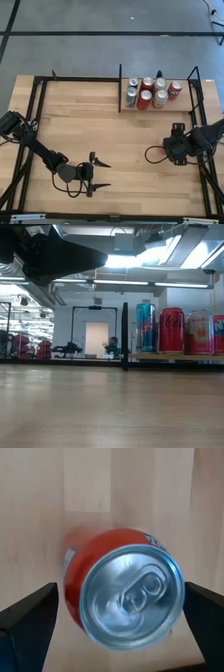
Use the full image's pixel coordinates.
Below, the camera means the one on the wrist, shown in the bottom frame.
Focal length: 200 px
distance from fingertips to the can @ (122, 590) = 3 cm
